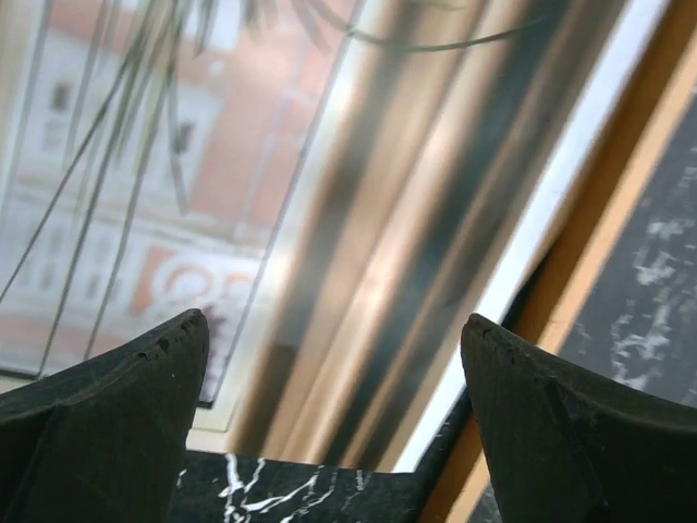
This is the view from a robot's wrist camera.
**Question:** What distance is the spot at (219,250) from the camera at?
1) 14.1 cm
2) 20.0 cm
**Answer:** 2) 20.0 cm

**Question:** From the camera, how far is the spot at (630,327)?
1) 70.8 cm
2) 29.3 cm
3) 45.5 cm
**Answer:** 2) 29.3 cm

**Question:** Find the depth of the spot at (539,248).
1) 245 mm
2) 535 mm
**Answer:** 1) 245 mm

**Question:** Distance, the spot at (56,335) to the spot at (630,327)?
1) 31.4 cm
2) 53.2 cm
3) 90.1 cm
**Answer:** 1) 31.4 cm

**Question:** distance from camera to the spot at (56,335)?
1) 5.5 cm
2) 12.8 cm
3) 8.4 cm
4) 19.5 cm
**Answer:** 4) 19.5 cm

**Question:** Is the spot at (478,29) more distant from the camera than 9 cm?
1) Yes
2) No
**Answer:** 1) Yes

